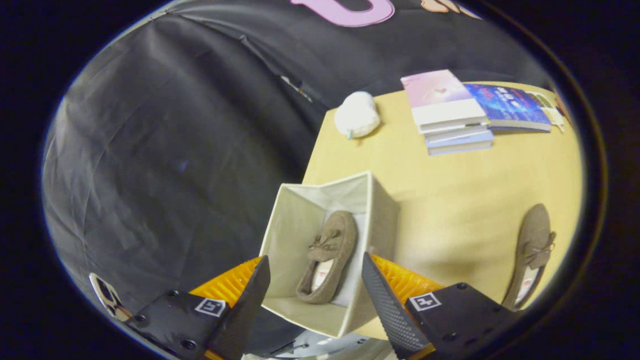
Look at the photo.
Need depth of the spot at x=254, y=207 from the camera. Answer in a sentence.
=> The spot at x=254, y=207 has a depth from the camera of 24.8 inches.
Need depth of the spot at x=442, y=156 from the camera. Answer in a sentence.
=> The spot at x=442, y=156 has a depth from the camera of 14.0 inches.
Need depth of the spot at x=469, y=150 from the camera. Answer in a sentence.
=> The spot at x=469, y=150 has a depth from the camera of 12.3 inches.
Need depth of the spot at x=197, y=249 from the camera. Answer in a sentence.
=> The spot at x=197, y=249 has a depth from the camera of 18.2 inches.
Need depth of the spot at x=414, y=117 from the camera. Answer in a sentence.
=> The spot at x=414, y=117 has a depth from the camera of 13.4 inches.
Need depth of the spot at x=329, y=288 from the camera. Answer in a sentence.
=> The spot at x=329, y=288 has a depth from the camera of 12.0 inches.
